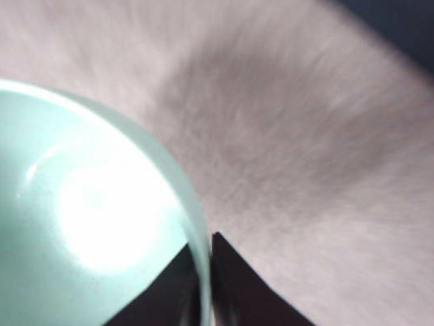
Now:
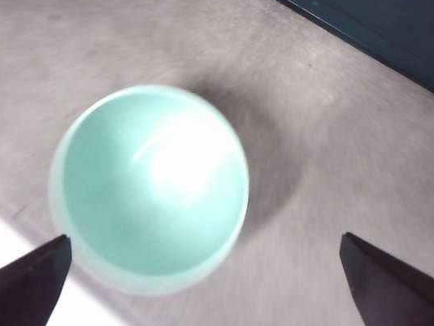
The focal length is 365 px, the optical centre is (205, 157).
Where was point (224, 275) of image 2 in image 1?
hidden
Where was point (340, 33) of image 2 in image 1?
[359, 20]
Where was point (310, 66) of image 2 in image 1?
[317, 57]
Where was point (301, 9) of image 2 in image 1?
out of view
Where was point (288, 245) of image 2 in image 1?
[272, 259]
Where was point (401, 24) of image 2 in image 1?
out of view
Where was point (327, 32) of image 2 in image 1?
[343, 15]
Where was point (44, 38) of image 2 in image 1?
out of view
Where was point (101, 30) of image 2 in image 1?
out of view
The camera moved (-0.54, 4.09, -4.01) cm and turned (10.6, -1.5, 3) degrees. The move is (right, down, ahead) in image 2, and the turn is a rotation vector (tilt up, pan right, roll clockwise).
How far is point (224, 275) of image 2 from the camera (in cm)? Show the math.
Same point in image 1: hidden, so can't triangulate
Depth ~ 26.0 cm
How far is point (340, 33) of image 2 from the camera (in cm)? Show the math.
Same point in image 1: (359, 20)
Lens distortion: small
With the camera's turn undone = (359, 20) rotated by (-10.6, 1.5, -3) degrees = (357, 84)
Disparity in y = 84 - 33 = 51 px
Pixels from centre = 84 - 157 = -73 px
Depth = (focal length * move down - pixels from centre * move ahead) / disparity = (365 * 4.09 - (-73) * (-4.01)) / 51 = (1492.85 - 292.73) / 51 = 1200.12 / 51 = 23.5 cm
